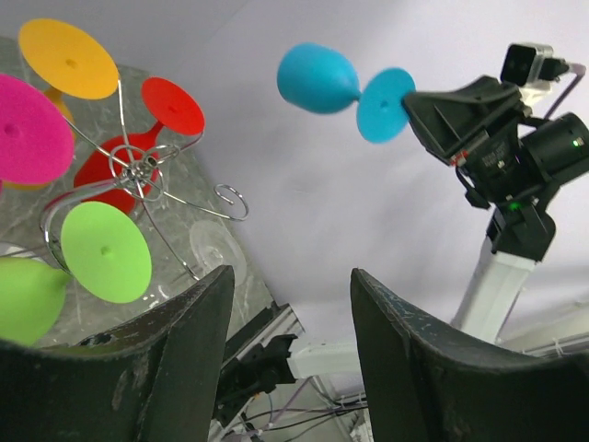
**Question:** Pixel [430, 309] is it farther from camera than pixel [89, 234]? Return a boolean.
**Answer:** True

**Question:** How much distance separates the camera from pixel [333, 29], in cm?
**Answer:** Approx. 80.1 cm.

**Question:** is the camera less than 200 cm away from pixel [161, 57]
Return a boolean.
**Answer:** True

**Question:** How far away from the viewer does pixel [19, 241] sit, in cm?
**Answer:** Approx. 51.6 cm.

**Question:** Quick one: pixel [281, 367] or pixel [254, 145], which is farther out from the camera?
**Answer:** Pixel [254, 145].

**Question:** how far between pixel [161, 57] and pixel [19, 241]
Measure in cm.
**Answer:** Approx. 61.2 cm.

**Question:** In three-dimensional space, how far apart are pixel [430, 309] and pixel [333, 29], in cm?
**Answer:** Approx. 68.1 cm.

